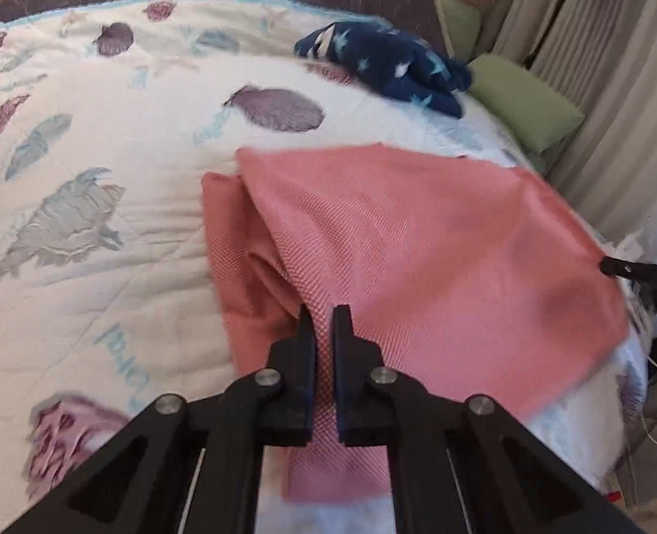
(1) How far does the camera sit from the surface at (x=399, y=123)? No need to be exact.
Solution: about 37 centimetres
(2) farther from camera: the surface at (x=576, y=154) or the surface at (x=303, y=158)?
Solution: the surface at (x=576, y=154)
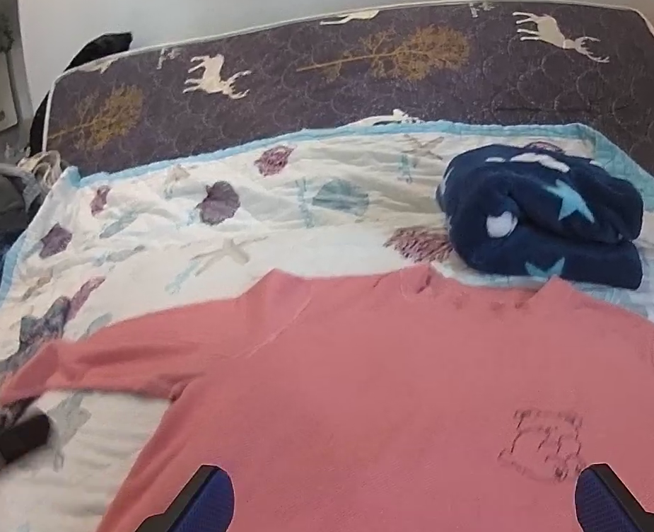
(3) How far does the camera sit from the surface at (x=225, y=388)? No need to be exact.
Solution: about 30 centimetres
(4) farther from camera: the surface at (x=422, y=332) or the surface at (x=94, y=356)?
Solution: the surface at (x=94, y=356)
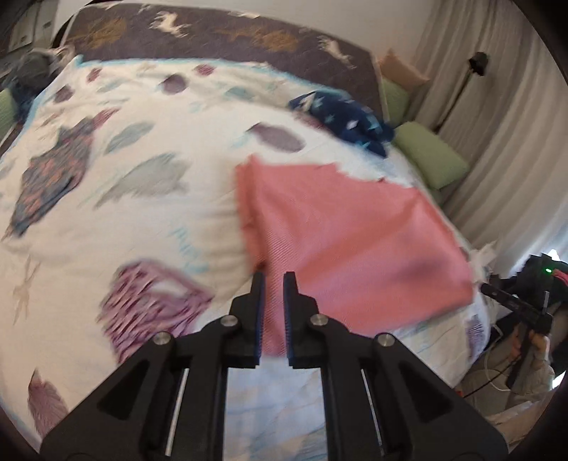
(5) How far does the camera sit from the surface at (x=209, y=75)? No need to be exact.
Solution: about 66 centimetres
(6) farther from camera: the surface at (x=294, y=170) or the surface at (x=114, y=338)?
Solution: the surface at (x=294, y=170)
